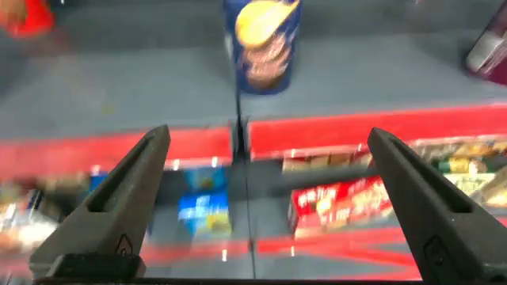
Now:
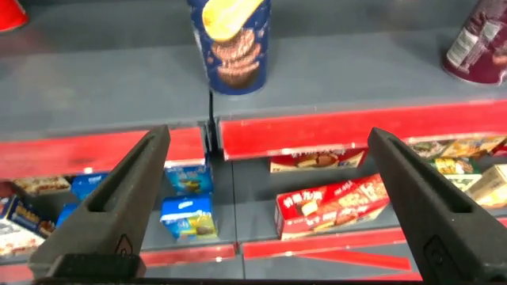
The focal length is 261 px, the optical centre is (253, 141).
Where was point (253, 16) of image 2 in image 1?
[285, 22]
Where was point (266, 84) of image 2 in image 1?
[290, 86]
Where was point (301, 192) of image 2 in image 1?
[315, 190]
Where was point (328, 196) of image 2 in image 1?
[342, 194]
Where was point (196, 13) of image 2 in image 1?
[231, 20]
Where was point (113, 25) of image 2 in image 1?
[137, 27]
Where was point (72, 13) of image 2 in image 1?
[97, 15]
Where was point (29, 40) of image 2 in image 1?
[59, 42]
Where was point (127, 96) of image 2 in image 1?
[156, 96]
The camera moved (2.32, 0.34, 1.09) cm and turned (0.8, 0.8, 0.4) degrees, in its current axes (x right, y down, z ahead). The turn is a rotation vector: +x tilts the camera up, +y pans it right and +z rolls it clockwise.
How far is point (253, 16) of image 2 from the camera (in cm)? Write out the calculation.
In image 1: (285, 22)
Lens distortion: small
With the camera's turn undone = (285, 22) rotated by (-0.8, -0.8, -0.4) degrees = (280, 26)
Shift in x = 280 - 253 = 27 px
Pixels from centre = 280 - 253 = 27 px
Depth = (focal length * move right - pixels from centre * move ahead) / shift = (261 * 2.32 - 27 * 1.09) / 27 = (605.52 - 29.43) / 27 = 576.09 / 27 = 21.3 cm
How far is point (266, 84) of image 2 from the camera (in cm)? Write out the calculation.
In image 1: (290, 86)
Lens distortion: small
With the camera's turn undone = (290, 86) rotated by (-0.8, -0.8, -0.4) degrees = (286, 90)
Shift in x = 286 - 266 = 20 px
Pixels from centre = 286 - 253 = 33 px
Depth = (focal length * move right - pixels from centre * move ahead) / shift = (261 * 2.32 - 33 * 1.09) / 20 = (605.52 - 35.97) / 20 = 569.55 / 20 = 28.5 cm
